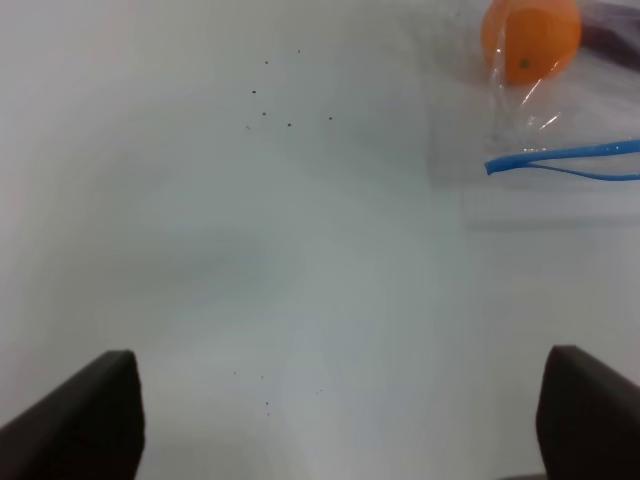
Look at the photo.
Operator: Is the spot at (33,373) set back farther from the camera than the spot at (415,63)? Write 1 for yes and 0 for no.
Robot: 0
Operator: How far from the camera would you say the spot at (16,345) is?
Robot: 38.6 cm
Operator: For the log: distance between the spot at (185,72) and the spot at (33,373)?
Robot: 26.6 cm
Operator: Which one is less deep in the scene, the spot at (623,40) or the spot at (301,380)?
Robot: the spot at (301,380)
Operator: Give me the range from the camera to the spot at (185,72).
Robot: 50.9 cm
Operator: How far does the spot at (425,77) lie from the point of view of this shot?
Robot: 49.4 cm
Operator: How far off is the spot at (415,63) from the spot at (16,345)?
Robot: 36.1 cm
